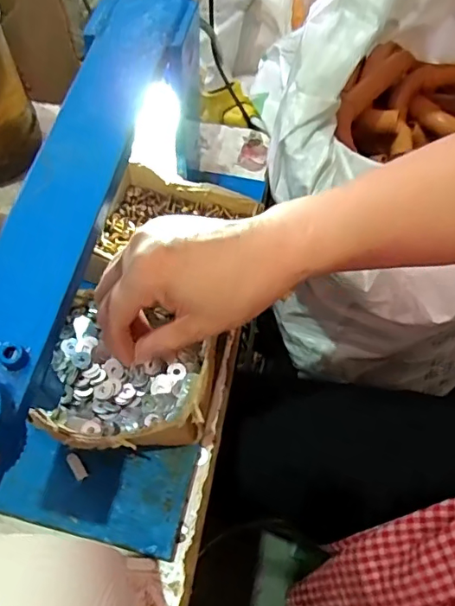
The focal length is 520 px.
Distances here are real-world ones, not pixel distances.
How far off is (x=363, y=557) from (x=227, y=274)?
1.017ft

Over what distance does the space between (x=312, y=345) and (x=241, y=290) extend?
0.352m

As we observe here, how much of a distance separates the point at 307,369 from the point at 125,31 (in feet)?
1.423

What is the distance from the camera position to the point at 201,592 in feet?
3.024

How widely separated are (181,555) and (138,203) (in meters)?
0.296

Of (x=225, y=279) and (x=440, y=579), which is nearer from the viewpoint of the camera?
(x=225, y=279)

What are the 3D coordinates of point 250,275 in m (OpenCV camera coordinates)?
(0.013, -0.016, 0.317)

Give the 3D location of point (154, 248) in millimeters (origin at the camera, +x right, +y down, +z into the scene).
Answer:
(-44, -31, 308)

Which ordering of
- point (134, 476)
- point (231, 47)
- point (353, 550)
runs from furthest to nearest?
point (231, 47) > point (353, 550) > point (134, 476)

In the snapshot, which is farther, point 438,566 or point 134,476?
point 438,566

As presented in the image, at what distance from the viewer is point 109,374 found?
390mm

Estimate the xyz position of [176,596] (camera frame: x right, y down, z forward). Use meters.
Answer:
(-0.036, 0.205, 0.343)

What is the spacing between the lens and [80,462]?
0.368 metres

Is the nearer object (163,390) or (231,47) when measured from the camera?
(163,390)

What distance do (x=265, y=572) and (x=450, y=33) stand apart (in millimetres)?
890

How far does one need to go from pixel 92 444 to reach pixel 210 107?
436 millimetres

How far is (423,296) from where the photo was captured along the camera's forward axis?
493 millimetres

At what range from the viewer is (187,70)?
0.393 meters

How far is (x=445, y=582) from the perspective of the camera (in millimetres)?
405

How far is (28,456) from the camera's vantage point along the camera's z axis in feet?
1.233

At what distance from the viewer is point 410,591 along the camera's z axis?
0.422m

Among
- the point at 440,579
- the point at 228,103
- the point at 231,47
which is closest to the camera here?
the point at 440,579

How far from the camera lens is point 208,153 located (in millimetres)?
561
